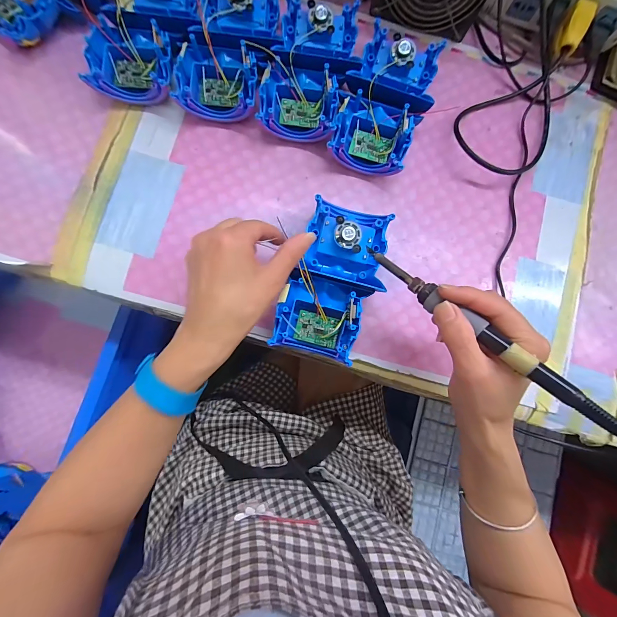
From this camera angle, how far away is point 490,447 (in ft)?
0.773

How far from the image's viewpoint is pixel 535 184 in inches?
13.96

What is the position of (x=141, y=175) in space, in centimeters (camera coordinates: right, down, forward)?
(-18.2, -14.5, 32.3)

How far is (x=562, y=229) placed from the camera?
350mm

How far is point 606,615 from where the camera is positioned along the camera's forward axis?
0.778m

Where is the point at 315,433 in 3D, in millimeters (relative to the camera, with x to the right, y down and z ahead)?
(10, 183, 434)

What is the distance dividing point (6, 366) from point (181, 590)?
2.024 feet

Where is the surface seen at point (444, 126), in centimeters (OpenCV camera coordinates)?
(16.3, -21.9, 35.7)

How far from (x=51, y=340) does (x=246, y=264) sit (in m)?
0.581

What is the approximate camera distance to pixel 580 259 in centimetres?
34.5

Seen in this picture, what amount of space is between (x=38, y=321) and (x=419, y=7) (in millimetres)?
777

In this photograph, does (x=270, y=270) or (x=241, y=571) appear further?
(x=270, y=270)

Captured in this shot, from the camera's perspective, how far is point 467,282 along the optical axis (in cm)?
33.5

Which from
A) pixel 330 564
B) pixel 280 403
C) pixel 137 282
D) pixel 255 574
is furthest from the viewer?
pixel 280 403

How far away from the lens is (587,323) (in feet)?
1.121

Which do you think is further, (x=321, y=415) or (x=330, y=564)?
(x=321, y=415)

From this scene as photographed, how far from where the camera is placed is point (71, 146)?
1.058 ft

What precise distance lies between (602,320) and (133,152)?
1.850 feet

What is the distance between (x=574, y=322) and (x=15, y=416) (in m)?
0.875

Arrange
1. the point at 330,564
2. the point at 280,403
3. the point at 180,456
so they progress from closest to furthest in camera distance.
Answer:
the point at 330,564 < the point at 180,456 < the point at 280,403

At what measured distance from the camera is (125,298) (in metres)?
0.309

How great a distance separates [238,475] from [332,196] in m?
0.347
